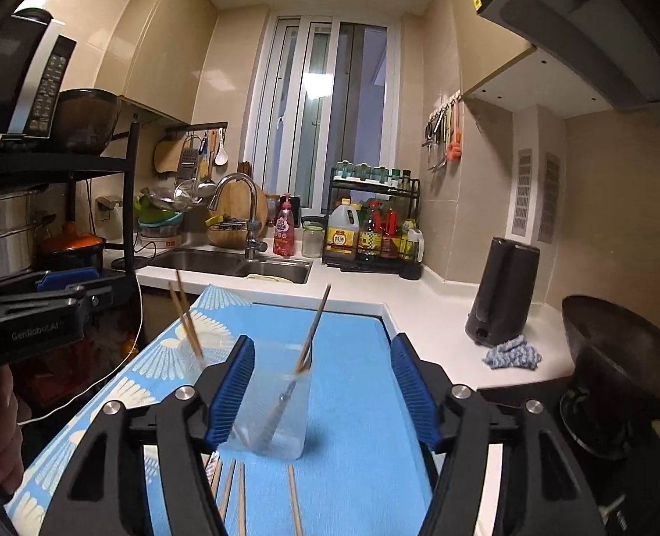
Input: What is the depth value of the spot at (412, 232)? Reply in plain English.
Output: Roughly 40.0 in.
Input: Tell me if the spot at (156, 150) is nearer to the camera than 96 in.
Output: Yes.
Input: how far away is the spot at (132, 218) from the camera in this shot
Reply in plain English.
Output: Its depth is about 26.4 in.
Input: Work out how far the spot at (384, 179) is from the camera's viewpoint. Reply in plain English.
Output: I'd say 43.7 in.
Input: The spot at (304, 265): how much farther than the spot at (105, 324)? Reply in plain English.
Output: Depth difference is 18.2 in.
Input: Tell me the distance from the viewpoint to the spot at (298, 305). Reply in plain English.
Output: 29.3 in.
